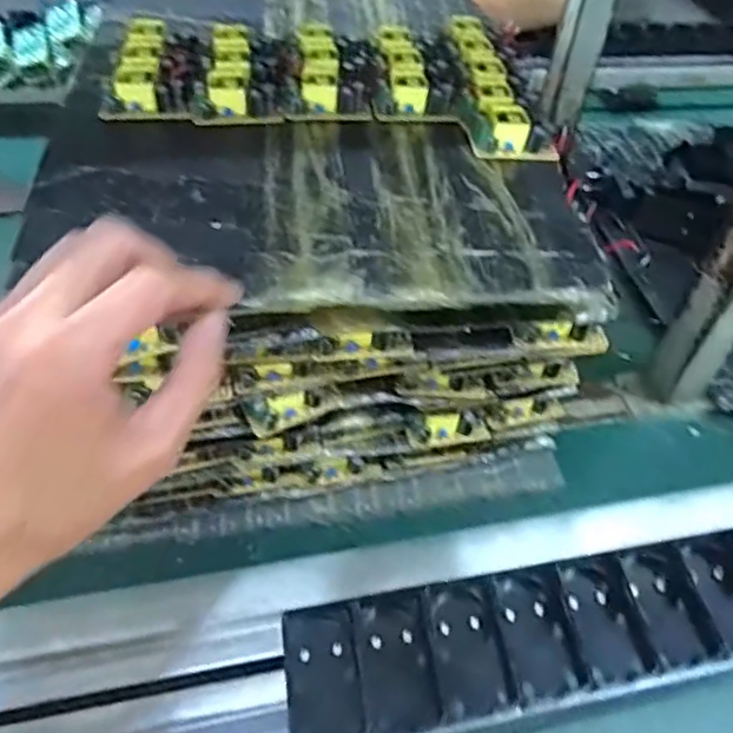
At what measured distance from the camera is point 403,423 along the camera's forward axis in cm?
51.3

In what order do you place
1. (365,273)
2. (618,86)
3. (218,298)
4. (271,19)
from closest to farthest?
(218,298) < (365,273) < (271,19) < (618,86)

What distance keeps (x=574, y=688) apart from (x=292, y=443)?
0.235 meters

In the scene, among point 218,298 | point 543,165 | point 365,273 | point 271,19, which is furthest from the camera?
point 271,19

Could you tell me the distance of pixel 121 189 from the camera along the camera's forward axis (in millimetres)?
422

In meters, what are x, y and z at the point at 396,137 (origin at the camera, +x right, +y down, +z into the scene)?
(0.022, -0.167, 0.472)

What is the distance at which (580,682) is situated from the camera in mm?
407

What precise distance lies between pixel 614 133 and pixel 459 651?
0.707m

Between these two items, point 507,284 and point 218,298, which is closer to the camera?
point 218,298

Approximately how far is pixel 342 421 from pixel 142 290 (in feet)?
0.844

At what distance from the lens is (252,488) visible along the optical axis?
52.4cm

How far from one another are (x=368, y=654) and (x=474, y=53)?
1.462 feet

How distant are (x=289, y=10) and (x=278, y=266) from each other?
1.092ft

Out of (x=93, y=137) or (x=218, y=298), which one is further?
(x=93, y=137)

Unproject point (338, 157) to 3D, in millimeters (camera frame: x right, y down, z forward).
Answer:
(-19, -145, 455)

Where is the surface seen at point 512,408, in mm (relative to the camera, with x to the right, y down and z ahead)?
(115, 32, 533)

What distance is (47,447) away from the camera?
25.5 cm

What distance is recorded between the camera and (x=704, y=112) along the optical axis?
3.086 feet

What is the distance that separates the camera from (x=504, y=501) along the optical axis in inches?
20.99

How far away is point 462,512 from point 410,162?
0.269 meters

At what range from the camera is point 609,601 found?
1.450 ft

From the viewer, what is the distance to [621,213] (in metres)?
0.761
